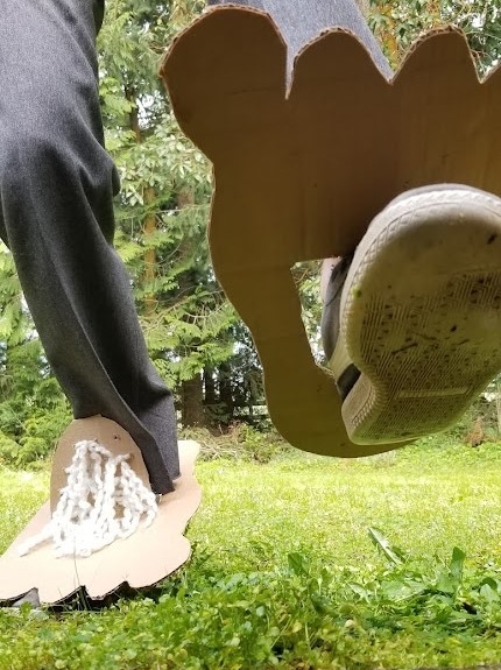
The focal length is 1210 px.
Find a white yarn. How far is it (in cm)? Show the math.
Location: (96, 503)
Edges: (23, 555), (131, 467)
Size in the image = √((131 − 23)² + (555 − 467)²) = 139 px
Physical size ≈ 17.0 cm
Depth = focal length × physical size ÷ size in the image = 1210 × 17.0 ÷ 139 = 148.0 cm
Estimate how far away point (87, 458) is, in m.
1.497
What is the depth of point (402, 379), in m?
1.322
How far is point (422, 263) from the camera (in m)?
1.287
